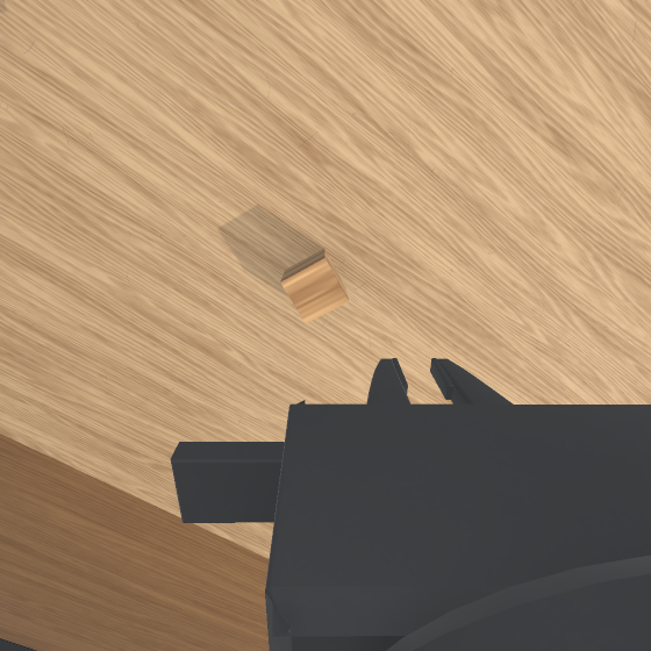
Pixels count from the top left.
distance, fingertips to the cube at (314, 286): 123 mm.
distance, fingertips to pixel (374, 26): 206 mm.
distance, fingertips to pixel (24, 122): 281 mm.
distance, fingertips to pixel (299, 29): 210 mm.
